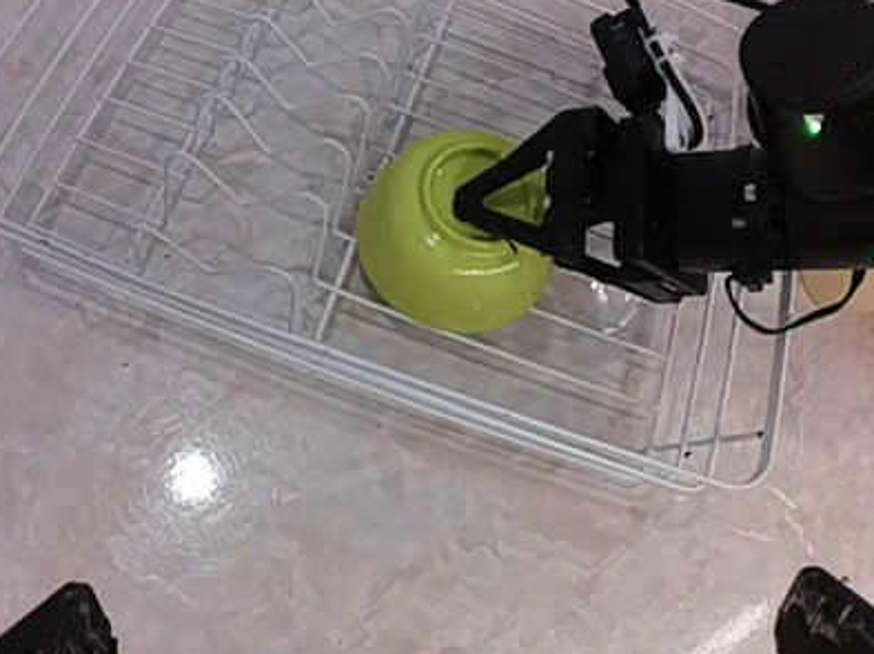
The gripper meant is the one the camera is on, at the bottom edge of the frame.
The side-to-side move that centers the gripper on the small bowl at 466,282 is 1.7 centimetres right.
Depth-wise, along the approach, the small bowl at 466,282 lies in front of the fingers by 27.1 centimetres.
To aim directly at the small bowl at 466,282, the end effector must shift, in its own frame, down.
